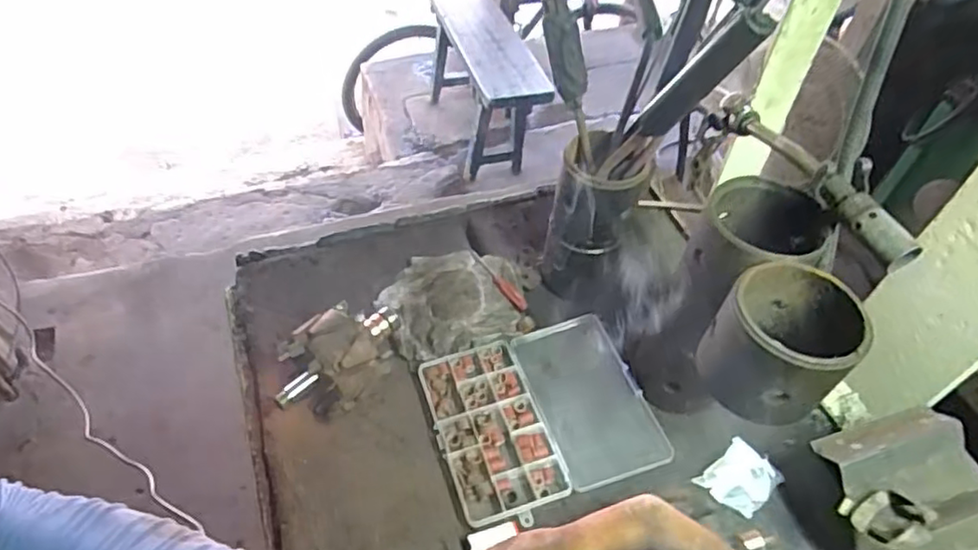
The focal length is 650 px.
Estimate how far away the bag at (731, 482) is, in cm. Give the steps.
Edge pixels: (715, 460), (767, 502)
Real span ≈ 6.0 cm
Span in the image = √((767 - 715)² + (502 - 460)²) = 67 px
Distance from the camera = focal length × real span / span in the image = 650 × 6.0 / 67 = 58.2 cm
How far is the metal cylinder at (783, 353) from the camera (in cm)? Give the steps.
Edge pixels: (834, 276), (727, 410)
Real span ≈ 11.9 cm
Span in the image = √((834 - 727)² + (410 - 276)²) = 171 px
Distance from the camera = focal length × real span / span in the image = 650 × 11.9 / 171 = 45.2 cm
